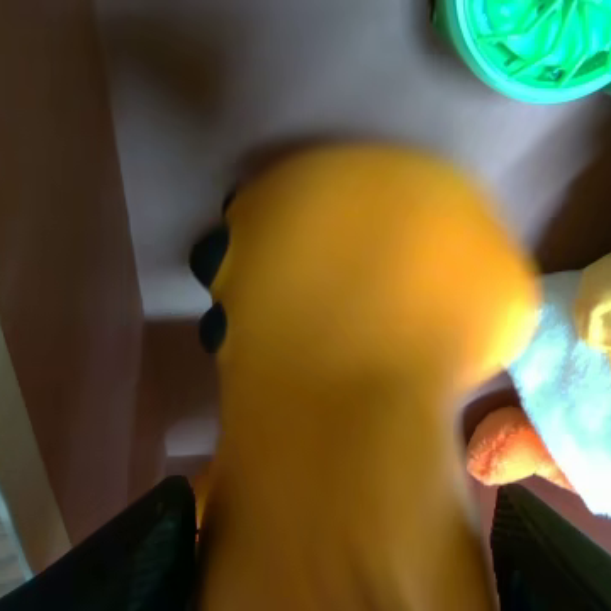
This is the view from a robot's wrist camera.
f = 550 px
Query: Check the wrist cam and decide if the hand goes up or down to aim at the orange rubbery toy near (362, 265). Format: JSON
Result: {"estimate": "up"}
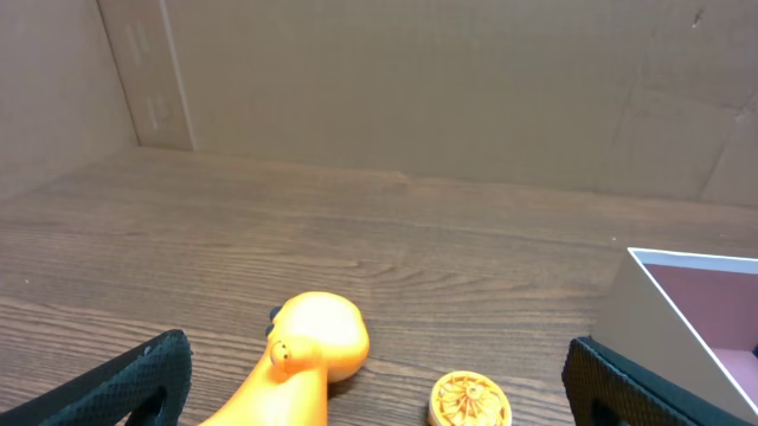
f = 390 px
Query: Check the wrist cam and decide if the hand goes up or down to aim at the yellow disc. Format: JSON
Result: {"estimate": "down"}
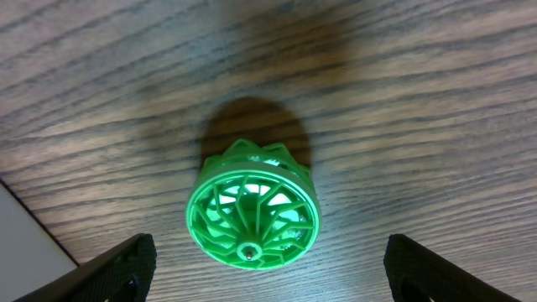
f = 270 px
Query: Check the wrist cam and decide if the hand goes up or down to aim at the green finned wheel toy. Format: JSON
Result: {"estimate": "up"}
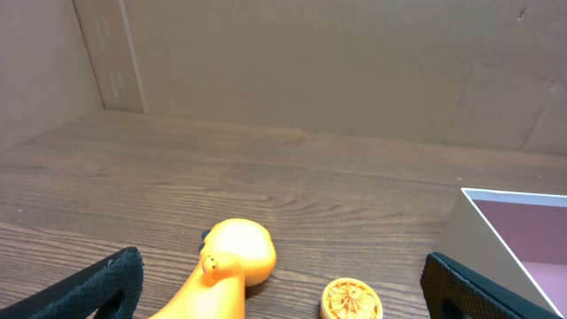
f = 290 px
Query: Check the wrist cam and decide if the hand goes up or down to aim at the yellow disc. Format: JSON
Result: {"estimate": "down"}
